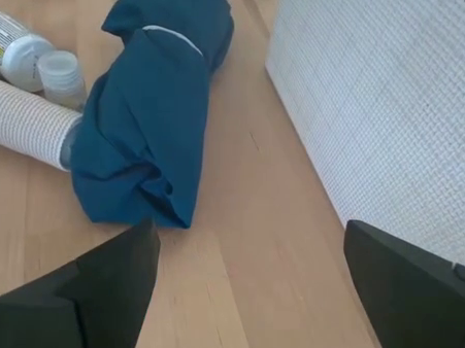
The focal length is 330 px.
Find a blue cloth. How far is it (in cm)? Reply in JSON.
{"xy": [137, 147], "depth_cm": 22.2}
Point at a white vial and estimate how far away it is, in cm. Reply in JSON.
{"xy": [0, 39], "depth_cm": 28.0}
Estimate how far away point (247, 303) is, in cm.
24.7
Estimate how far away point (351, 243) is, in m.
0.103
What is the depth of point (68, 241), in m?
0.246
